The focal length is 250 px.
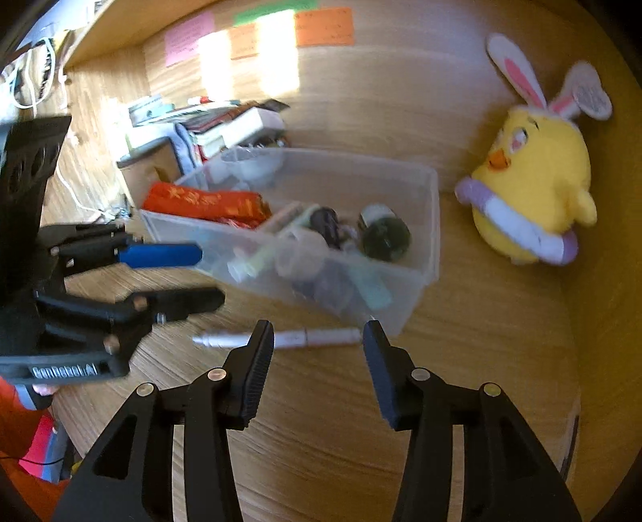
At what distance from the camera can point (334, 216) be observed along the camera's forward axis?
0.720 ft

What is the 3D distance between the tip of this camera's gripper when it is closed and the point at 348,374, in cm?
5.4

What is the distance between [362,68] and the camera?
253 millimetres

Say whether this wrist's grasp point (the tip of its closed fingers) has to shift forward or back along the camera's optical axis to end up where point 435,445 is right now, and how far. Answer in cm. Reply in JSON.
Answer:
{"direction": "back", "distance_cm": 8.5}

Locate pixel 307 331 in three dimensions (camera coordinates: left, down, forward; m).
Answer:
(0.007, 0.049, 0.182)

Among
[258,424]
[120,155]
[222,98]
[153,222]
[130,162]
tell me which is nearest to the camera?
[258,424]

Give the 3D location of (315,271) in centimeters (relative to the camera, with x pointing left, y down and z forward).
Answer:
(0.1, 0.3, 15.6)

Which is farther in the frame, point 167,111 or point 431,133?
point 167,111

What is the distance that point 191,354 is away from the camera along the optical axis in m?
0.174

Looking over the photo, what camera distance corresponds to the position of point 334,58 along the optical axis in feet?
0.835

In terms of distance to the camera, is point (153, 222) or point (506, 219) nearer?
point (506, 219)

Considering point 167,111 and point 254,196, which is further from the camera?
point 167,111

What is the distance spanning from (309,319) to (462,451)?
157 mm

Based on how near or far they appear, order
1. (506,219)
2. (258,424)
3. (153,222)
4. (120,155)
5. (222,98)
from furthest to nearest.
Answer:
(222,98) → (120,155) → (153,222) → (506,219) → (258,424)

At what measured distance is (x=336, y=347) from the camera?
0.576 feet

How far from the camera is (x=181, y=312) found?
114 millimetres

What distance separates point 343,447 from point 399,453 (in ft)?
0.119

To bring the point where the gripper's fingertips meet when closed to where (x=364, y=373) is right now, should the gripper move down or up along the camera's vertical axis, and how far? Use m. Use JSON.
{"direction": "down", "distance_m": 0.038}

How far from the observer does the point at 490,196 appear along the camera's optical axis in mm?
177

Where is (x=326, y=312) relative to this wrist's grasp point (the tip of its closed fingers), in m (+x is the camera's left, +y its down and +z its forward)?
(-0.007, -0.001, 0.062)

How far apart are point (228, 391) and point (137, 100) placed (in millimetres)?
615

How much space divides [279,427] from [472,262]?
236 mm

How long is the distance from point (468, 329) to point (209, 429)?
0.198 metres

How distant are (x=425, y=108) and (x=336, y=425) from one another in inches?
14.34

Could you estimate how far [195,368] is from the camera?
16.5 cm

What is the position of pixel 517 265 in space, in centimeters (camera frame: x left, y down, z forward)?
(-23.1, -0.1, 21.8)

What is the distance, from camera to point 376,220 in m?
0.191
